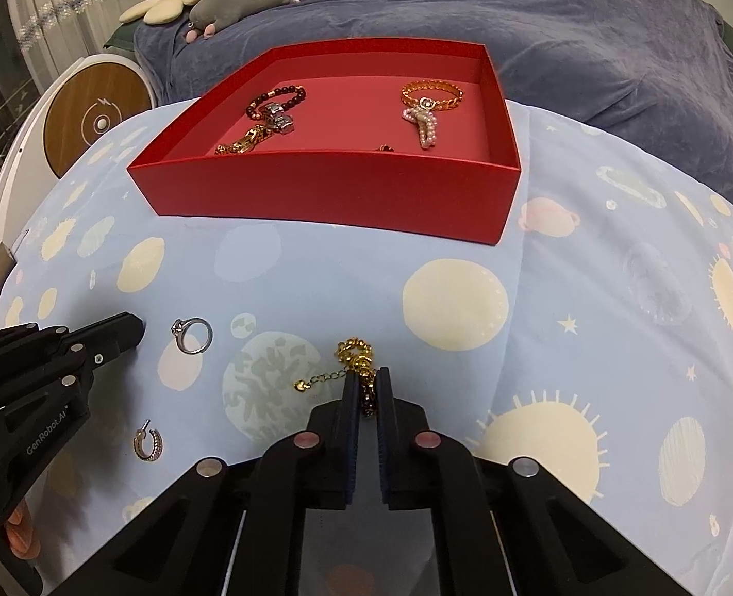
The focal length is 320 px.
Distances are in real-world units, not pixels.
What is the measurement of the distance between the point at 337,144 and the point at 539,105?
588mm

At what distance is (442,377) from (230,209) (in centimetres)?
15.3

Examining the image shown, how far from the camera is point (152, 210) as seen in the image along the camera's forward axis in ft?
0.673

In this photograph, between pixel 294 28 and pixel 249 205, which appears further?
pixel 294 28

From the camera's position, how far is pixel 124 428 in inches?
4.70

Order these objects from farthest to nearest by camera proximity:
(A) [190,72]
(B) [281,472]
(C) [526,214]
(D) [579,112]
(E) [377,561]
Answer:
(A) [190,72] > (D) [579,112] > (C) [526,214] > (E) [377,561] > (B) [281,472]

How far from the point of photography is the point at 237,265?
16.5cm

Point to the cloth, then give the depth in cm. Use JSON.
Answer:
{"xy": [598, 322], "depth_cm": 12.6}

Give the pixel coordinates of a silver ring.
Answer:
(192, 336)

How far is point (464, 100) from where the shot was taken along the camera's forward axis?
242mm

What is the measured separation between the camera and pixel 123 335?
0.431 feet

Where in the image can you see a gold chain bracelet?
(356, 352)

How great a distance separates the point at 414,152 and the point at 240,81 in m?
0.202

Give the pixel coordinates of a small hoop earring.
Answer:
(148, 443)

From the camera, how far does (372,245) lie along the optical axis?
0.162 metres

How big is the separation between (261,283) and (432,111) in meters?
0.202

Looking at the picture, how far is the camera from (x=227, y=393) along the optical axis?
0.128 m

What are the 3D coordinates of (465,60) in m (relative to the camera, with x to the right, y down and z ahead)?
(0.101, -0.242, 0.245)

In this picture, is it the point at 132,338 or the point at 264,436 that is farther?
the point at 132,338

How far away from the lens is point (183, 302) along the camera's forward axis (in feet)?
0.510

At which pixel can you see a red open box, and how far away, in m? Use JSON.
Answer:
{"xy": [326, 182], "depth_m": 0.145}

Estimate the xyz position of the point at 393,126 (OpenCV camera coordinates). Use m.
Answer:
(0.021, -0.134, 0.223)
